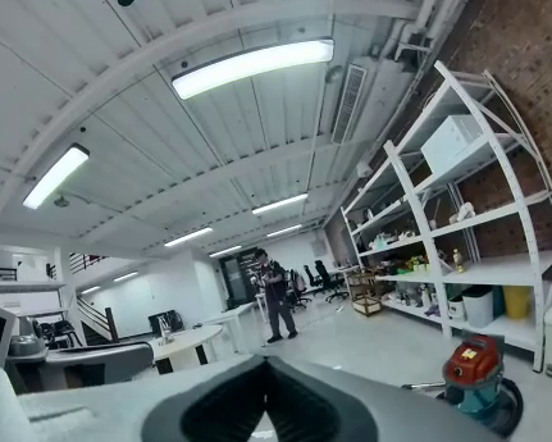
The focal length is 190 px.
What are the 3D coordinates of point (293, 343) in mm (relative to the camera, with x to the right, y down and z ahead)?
(289, 1816, 2493)

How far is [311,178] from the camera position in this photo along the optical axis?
4340 millimetres

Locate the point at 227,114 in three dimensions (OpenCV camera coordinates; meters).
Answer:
(-0.530, -1.219, 2.091)

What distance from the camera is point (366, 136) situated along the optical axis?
8.713 ft

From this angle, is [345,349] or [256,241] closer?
[345,349]

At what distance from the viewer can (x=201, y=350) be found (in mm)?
1412

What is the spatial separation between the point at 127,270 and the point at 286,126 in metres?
5.096

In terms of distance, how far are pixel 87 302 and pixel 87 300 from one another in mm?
80

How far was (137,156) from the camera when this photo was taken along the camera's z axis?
6.798ft

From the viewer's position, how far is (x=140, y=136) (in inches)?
72.44

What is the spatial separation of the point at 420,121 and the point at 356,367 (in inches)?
85.86

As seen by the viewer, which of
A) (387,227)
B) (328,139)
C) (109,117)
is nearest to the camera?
(109,117)

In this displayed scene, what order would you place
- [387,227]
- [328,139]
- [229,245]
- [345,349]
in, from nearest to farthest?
[345,349], [328,139], [387,227], [229,245]

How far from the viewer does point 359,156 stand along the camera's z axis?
12.656ft

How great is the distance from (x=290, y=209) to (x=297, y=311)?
269.5cm

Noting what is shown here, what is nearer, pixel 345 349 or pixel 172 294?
pixel 345 349

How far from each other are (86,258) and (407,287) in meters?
7.404

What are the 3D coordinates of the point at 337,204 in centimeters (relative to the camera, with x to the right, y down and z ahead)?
(166.0, -47.9, 520.5)

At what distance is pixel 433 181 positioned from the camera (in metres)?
1.352

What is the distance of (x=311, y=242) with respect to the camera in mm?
5486

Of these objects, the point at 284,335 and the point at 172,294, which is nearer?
the point at 284,335

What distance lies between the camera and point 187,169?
2713 mm

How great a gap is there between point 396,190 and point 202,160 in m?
2.926
